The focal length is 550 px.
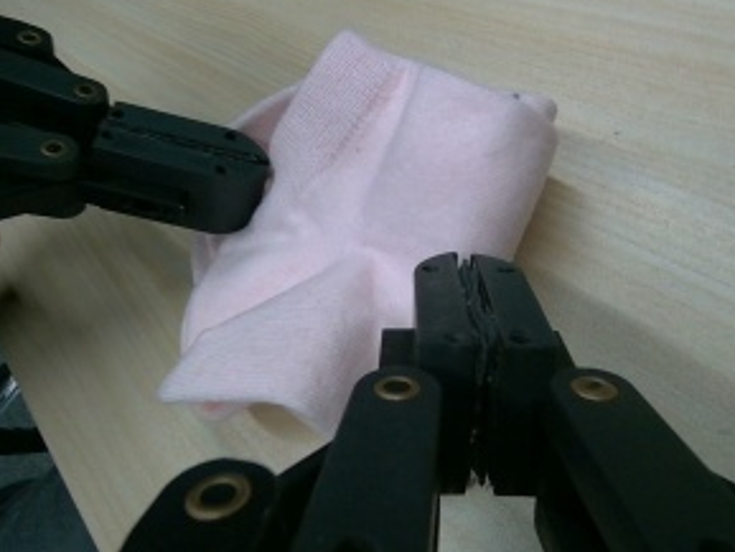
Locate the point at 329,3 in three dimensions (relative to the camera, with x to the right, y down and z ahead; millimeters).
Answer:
(-14, -101, 205)

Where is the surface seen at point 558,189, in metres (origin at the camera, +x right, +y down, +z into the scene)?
(0.046, -0.021, 0.128)

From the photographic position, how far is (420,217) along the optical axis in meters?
0.100

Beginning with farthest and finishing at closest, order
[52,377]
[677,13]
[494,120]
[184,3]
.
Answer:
[184,3] > [52,377] > [677,13] > [494,120]

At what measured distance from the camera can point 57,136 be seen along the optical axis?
13.2 cm

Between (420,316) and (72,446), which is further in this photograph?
(72,446)

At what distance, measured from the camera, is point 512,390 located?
0.069 m

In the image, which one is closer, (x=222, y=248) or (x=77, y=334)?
(x=222, y=248)

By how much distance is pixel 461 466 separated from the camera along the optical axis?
0.077 m

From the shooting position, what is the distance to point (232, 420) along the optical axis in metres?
0.149

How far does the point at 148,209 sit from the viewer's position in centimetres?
14.3

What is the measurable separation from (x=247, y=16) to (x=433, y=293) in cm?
19.2

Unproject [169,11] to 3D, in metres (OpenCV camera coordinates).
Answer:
(-0.092, -0.124, 0.264)

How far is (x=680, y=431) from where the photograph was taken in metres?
0.097

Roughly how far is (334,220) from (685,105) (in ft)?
0.278

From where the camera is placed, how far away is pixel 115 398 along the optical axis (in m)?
0.175

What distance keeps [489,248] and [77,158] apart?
96mm

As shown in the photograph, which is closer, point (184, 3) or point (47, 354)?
point (47, 354)

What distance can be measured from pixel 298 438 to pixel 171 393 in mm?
42

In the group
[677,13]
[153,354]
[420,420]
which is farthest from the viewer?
[153,354]

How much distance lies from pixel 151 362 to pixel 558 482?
138 millimetres

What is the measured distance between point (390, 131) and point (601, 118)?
2.26 inches

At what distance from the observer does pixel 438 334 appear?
0.073m
